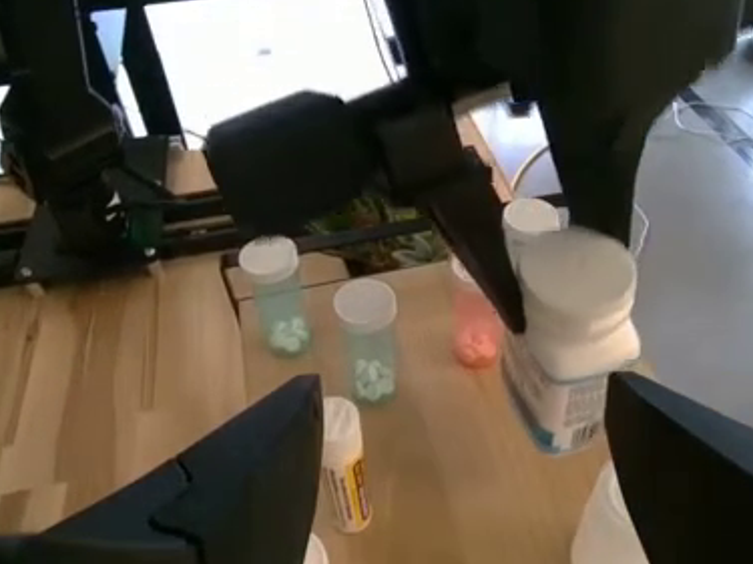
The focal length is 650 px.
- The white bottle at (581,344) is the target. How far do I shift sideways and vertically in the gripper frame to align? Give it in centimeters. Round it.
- right 4 cm / down 4 cm
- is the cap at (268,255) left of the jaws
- yes
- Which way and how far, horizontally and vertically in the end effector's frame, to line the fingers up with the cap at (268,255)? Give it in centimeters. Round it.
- left 8 cm / down 4 cm
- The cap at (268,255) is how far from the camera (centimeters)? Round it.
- about 30 cm
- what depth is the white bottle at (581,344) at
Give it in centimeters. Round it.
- about 21 cm
